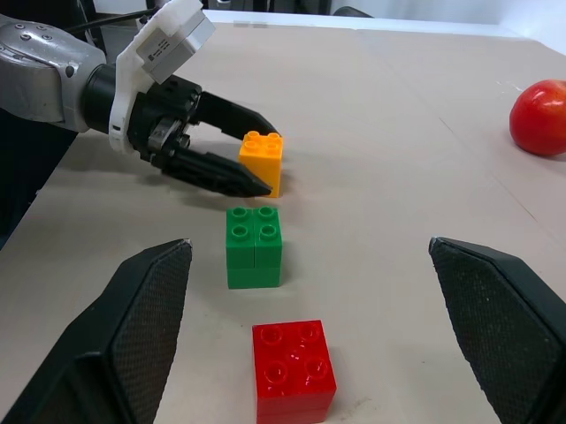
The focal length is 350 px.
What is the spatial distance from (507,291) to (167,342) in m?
0.074

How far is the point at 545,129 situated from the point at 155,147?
380 mm

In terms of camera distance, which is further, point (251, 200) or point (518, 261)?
point (251, 200)

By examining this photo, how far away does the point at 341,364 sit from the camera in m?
0.189

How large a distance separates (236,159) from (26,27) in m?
0.177

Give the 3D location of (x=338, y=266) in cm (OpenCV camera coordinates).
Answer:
(4.1, 3.8, 24.1)

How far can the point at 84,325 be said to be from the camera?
0.203 feet

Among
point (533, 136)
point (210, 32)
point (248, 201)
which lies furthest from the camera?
point (533, 136)

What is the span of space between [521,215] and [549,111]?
0.133m

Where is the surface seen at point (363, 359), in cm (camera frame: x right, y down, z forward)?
(4.7, 8.2, 19.1)

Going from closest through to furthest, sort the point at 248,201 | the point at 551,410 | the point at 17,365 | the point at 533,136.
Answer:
the point at 551,410 → the point at 17,365 → the point at 248,201 → the point at 533,136

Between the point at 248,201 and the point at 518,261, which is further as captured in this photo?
the point at 248,201

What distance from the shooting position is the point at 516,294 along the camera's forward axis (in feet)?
0.223

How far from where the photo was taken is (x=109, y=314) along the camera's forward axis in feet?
0.208

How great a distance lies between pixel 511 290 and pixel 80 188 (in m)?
0.294

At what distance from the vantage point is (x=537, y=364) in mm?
62

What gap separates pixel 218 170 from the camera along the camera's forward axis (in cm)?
25.3

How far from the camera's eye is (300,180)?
30.7 cm

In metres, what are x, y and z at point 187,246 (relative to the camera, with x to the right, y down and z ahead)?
(-0.025, 0.010, 0.098)

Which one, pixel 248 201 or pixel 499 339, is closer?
pixel 499 339

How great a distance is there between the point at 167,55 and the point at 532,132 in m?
0.368

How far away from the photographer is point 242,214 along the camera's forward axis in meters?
0.215

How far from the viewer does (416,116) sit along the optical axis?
428 mm
